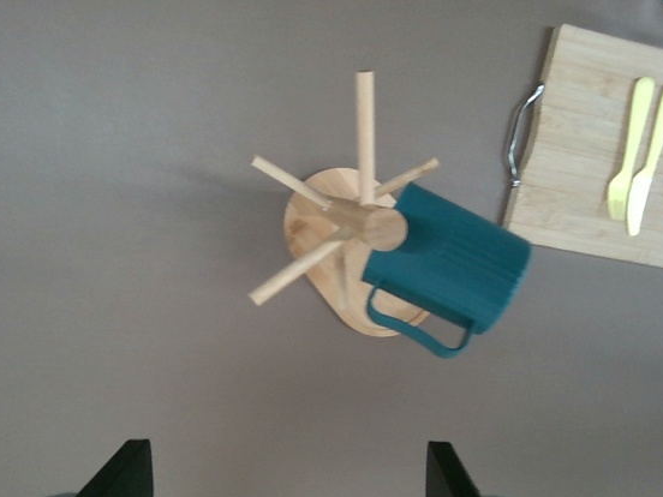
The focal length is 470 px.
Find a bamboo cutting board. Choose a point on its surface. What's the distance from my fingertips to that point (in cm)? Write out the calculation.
Where the fingertips would meet: at (289, 469), depth ≈ 16.4 cm
Bamboo cutting board: at (574, 149), depth ≈ 54.0 cm
Ahead = object depth - fingertip depth = 54.0 - 16.4 = 37.6 cm
Right of the fingertips ≈ 31.0 cm
Down from the fingertips ≈ -23.0 cm
Total distance = √(ahead² + right² + down²) = √(37.6² + 31.0² + (-23.0)²) = 53.9 cm
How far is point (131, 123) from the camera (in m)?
0.50
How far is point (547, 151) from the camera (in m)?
0.54
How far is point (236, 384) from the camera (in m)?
0.58
